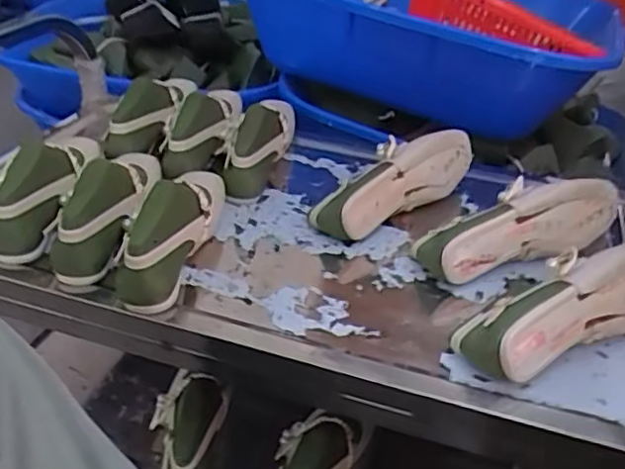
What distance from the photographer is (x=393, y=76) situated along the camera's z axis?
3.254ft

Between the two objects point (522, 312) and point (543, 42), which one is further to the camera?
point (543, 42)

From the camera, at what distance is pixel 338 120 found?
983 mm

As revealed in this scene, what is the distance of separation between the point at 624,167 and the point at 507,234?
57.4cm

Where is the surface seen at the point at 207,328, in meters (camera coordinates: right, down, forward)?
(-0.098, 0.087, 0.586)

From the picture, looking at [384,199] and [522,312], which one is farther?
[384,199]

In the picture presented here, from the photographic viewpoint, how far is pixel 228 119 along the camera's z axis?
0.873 meters

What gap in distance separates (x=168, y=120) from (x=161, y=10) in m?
0.526

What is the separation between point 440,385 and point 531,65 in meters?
0.470

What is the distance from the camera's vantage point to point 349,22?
0.930 meters

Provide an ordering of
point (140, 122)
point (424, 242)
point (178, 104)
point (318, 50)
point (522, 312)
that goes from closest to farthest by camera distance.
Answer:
point (522, 312)
point (424, 242)
point (140, 122)
point (178, 104)
point (318, 50)

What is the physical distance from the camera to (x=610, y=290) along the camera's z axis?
1.790 ft

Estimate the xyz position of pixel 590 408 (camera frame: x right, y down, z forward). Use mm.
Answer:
(233, 145, 526)

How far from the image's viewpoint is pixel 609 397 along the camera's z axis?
537 millimetres

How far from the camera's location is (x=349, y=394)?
55.5 cm

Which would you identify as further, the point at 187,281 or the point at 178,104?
the point at 178,104

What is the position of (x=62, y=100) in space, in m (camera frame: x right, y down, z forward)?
(-0.468, -0.251, 1.179)

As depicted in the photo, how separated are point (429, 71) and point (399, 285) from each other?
1.324 ft

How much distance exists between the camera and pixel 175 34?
1.239 metres

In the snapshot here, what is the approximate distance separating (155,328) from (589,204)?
0.476m

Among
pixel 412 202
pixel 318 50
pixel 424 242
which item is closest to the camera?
pixel 424 242

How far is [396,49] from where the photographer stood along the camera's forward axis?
3.046 feet

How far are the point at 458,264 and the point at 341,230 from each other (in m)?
0.146
